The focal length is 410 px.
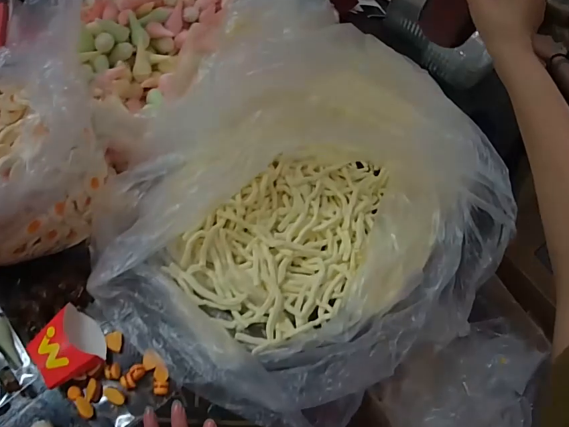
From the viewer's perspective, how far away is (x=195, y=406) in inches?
15.37

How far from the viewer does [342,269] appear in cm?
48.1

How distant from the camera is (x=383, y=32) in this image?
0.771 m

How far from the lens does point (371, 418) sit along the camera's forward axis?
591 mm

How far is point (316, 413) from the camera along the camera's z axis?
41.4 cm

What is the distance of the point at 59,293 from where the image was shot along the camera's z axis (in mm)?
408

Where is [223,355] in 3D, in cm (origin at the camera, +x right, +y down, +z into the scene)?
(-6.2, 14.6, 40.4)

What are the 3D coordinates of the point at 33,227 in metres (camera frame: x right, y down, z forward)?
(-0.270, 0.007, 0.386)

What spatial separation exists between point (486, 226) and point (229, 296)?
371 millimetres

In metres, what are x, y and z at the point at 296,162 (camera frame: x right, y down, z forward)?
(0.017, -0.067, 0.536)

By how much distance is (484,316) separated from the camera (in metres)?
0.807

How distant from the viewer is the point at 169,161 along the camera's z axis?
43.4cm

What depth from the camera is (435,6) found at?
1.380 ft
